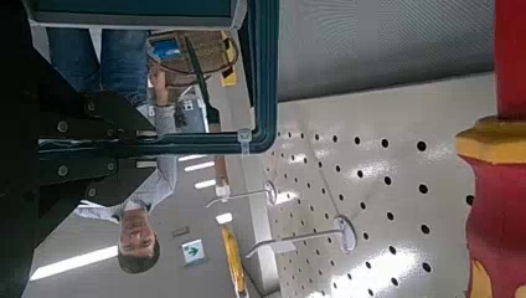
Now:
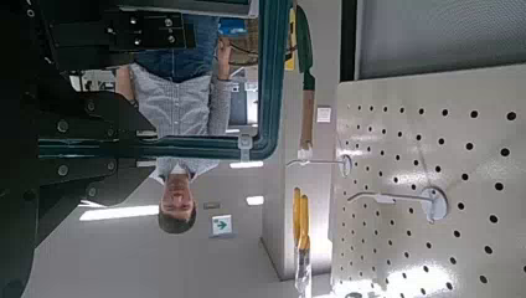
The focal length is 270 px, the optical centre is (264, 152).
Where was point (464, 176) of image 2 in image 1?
[362, 205]
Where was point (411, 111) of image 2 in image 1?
[309, 137]
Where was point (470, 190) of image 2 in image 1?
[369, 220]
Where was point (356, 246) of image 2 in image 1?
[296, 275]
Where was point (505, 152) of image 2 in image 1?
[388, 180]
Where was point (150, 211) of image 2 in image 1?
[112, 254]
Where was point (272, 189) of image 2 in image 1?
[238, 204]
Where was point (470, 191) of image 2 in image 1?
[370, 221]
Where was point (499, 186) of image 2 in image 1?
[390, 216]
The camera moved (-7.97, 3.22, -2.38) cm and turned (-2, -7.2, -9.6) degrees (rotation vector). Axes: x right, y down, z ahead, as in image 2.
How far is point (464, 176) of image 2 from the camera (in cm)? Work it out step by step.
Same point in image 1: (362, 205)
Lens distortion: small
Without the rotation = (362, 205) rotated by (2, 7.2, 9.6) degrees = (391, 217)
Parallax in x = 391 − 464 = -73 px
Pixels from centre = 391 − 264 = 127 px
Depth = (focal length × move right − pixels from centre × move ahead) ÷ parallax = (270 × (-7.97) − 127 × (-2.38)) ÷ (-73) = (-2151.9 − (-302.26)) ÷ (-73) = -1849.64 ÷ (-73) = 25.3 cm
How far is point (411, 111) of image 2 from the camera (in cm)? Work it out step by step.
Same point in image 1: (309, 137)
Lens distortion: small
Without the rotation = (309, 137) rotated by (2, 7.2, 9.6) degrees = (348, 138)
Parallax in x = 348 − 411 = -63 px
Pixels from centre = 348 − 264 = 84 px
Depth = (focal length × move right − pixels from centre × move ahead) ÷ parallax = (270 × (-7.97) − 84 × (-2.38)) ÷ (-63) = (-2151.9 − (-199.92)) ÷ (-63) = -1951.98 ÷ (-63) = 31.0 cm
